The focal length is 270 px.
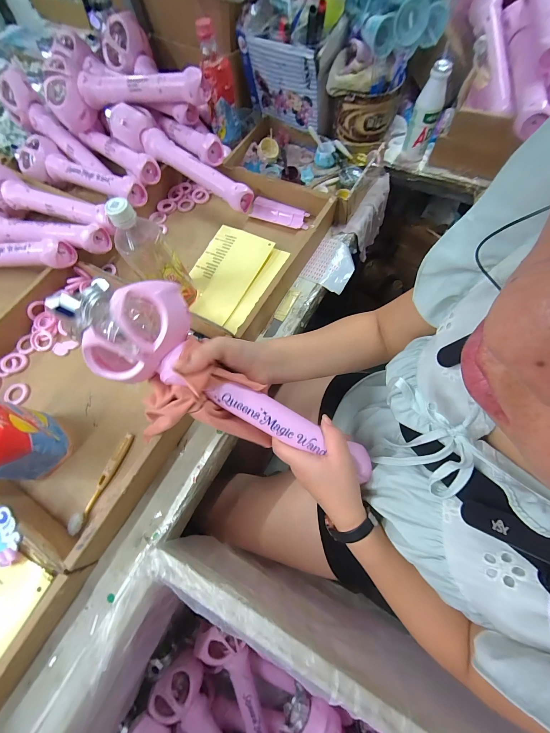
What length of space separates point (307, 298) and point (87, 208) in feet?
1.410

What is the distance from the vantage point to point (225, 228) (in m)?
0.546

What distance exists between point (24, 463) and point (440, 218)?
3.584 feet

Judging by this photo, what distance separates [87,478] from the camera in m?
0.393

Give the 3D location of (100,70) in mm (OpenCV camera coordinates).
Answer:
(-354, -603, 585)

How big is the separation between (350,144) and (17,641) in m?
0.940

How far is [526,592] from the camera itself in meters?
0.163

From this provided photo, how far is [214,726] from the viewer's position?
1.574ft

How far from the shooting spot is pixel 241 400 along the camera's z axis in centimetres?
29.4

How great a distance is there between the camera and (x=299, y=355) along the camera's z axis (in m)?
0.346

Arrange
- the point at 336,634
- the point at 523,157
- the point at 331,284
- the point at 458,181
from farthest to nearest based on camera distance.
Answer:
1. the point at 458,181
2. the point at 331,284
3. the point at 336,634
4. the point at 523,157

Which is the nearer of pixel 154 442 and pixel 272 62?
pixel 154 442

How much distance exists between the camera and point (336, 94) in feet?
1.785

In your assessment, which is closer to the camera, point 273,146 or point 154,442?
point 154,442

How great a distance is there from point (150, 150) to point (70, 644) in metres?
0.813

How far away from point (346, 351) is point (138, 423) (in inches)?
12.73

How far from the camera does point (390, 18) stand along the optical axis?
47.7 cm

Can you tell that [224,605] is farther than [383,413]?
No

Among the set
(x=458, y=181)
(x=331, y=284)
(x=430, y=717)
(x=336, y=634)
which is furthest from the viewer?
(x=458, y=181)

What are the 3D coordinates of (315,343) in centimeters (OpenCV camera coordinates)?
(5.4, -2.9, 35.8)

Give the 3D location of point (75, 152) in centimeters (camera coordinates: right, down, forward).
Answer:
(-42.0, -45.1, 60.2)

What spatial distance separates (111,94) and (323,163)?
1.440ft

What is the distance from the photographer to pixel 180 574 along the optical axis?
31.5 cm
